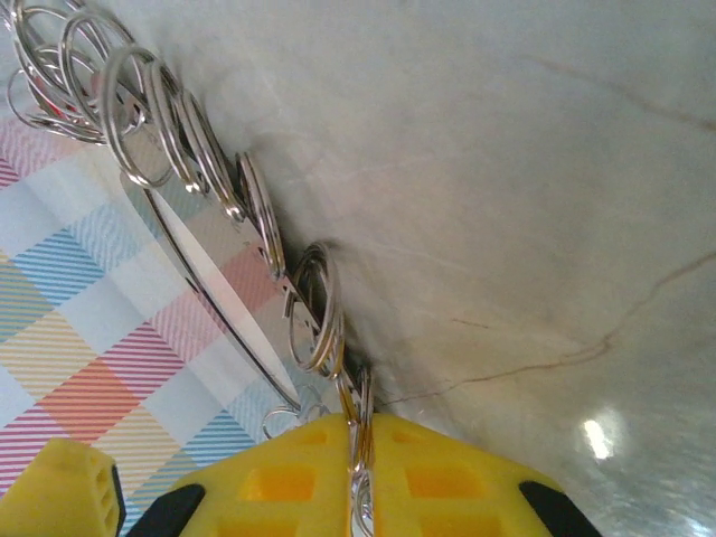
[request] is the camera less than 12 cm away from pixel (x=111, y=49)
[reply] yes
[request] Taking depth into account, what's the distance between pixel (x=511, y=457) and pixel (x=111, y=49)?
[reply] Just about 10.9 cm.
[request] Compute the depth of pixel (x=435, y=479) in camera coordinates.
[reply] 7.0 cm.
